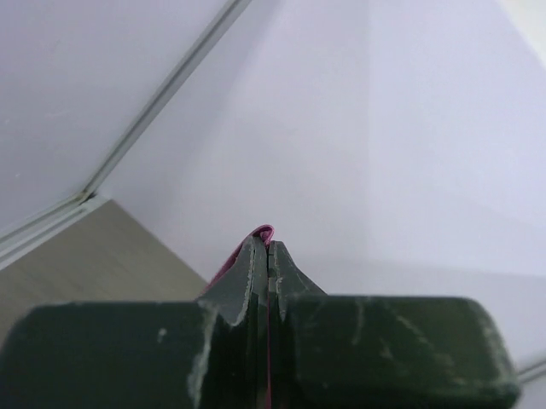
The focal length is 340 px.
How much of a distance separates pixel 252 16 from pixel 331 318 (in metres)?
0.79

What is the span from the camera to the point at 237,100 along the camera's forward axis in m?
0.77

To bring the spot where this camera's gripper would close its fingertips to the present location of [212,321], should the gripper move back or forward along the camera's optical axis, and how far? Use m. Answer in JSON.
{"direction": "back", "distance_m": 0.112}

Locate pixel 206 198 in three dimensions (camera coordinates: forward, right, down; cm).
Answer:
(87.6, -17.5, -1.9)

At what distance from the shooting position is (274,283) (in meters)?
0.10

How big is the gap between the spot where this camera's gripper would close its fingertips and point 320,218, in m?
0.72

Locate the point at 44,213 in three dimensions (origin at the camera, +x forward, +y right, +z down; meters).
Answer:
(0.734, -0.507, 0.016)

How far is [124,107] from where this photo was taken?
678mm

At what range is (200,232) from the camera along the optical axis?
3.001ft

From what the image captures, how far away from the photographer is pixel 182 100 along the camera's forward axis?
2.589ft

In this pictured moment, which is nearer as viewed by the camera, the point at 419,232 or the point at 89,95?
the point at 89,95

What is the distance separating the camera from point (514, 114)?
713 millimetres

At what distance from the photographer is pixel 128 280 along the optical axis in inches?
29.36

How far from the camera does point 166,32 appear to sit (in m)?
0.56

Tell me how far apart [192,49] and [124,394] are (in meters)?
0.79

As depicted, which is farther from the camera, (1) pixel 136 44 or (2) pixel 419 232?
(2) pixel 419 232

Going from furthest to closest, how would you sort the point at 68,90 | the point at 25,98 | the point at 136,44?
1. the point at 136,44
2. the point at 68,90
3. the point at 25,98

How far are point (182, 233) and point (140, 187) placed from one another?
0.16 meters

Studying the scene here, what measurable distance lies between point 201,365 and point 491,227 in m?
0.94

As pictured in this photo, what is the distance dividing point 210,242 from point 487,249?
0.71 metres

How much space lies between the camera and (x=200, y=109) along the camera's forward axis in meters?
0.79

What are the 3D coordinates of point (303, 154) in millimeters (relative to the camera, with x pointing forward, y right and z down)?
(801, 70, -124)

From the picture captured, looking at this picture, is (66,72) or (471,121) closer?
(66,72)

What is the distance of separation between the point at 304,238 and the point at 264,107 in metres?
0.34

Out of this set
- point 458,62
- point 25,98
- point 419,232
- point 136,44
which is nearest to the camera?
point 25,98

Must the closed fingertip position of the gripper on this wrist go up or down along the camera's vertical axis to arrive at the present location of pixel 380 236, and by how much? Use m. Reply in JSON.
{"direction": "down", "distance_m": 0.058}

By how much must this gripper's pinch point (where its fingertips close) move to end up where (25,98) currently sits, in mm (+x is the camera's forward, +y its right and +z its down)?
(251, -297, -149)
